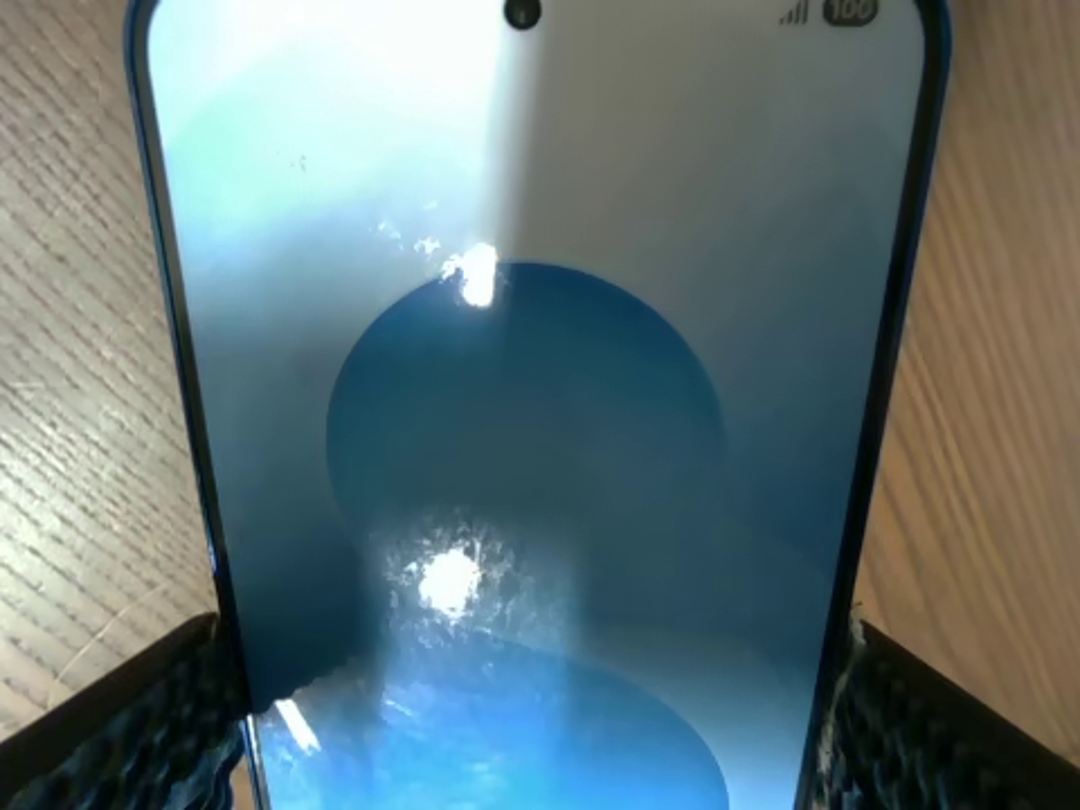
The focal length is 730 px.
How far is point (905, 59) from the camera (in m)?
0.065
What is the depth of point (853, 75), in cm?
6.6
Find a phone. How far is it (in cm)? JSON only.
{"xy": [538, 214], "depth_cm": 7.1}
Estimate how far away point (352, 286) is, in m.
0.075
